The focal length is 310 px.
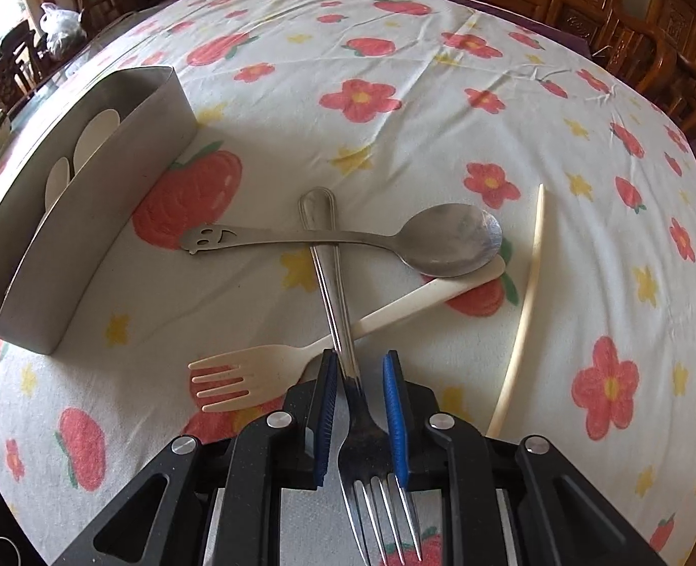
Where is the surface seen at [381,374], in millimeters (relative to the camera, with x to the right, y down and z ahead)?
(14, 38, 127)

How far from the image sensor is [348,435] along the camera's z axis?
114 millimetres

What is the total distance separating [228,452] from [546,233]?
7.21 inches

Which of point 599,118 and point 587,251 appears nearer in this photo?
point 587,251

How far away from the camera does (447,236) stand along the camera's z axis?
0.466ft

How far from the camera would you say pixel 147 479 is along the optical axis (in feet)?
0.169

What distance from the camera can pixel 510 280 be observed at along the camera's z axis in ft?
0.466

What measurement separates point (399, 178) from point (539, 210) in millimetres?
86

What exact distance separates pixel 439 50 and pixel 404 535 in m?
0.365

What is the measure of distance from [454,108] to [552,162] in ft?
0.267

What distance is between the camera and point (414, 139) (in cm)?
17.9

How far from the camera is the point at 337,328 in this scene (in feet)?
0.434

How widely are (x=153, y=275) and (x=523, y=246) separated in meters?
0.203

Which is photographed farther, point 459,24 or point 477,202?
point 459,24

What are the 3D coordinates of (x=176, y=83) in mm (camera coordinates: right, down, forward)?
(-112, -129, 149)

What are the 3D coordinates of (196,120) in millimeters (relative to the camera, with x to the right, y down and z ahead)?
(-112, -118, 187)

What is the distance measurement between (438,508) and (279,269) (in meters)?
0.132

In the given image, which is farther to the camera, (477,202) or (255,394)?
(477,202)

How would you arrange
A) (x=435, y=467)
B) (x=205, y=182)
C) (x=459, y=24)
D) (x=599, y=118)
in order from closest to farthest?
1. (x=435, y=467)
2. (x=205, y=182)
3. (x=599, y=118)
4. (x=459, y=24)

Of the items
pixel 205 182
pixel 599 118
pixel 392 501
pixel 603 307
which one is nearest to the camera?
pixel 392 501

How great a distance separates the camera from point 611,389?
11.6cm

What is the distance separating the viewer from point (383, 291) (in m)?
0.142

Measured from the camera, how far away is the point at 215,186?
16.9cm
